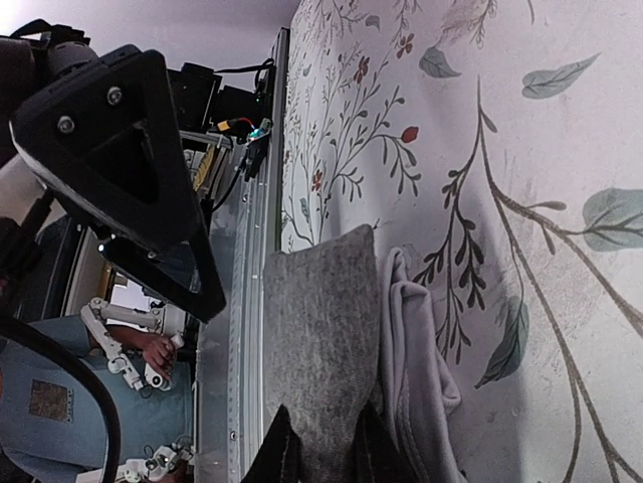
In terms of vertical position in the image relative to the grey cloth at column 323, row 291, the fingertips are further down.
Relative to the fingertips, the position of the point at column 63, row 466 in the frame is lower.
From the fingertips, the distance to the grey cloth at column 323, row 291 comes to 39 millimetres.
